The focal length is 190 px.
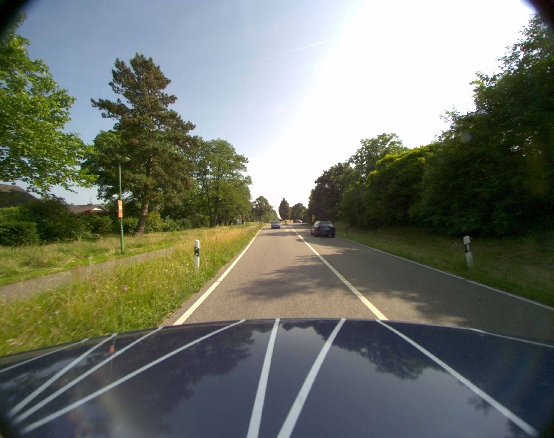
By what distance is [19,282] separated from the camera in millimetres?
6022

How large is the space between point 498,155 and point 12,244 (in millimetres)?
24672

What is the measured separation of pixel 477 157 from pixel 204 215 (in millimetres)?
41626

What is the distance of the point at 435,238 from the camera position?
11.9m

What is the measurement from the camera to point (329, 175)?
41250 millimetres

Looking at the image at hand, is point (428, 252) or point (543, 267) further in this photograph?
point (428, 252)

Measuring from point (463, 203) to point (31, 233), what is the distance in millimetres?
23998

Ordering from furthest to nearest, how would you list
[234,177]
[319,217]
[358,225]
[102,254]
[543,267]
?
[319,217] → [234,177] → [358,225] → [102,254] → [543,267]

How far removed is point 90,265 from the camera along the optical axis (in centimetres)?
822

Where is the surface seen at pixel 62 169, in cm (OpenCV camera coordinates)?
(-1075, -259, 971)

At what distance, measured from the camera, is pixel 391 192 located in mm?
14516

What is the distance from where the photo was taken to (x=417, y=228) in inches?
583

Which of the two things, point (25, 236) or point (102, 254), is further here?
point (25, 236)

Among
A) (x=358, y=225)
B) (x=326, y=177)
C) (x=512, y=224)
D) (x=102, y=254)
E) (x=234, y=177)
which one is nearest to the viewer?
(x=512, y=224)

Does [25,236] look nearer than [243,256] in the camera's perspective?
No

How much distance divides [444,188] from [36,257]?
60.0 ft

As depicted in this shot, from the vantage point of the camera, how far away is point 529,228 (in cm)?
805

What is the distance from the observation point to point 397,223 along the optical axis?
56.5ft

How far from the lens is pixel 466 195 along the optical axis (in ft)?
30.9

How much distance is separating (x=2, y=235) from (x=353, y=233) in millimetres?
29783

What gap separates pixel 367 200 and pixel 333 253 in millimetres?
15054

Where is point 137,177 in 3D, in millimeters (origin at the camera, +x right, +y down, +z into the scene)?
(-10458, -3217, 14444)

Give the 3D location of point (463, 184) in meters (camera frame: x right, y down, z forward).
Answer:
(8.92, -1.74, 9.35)
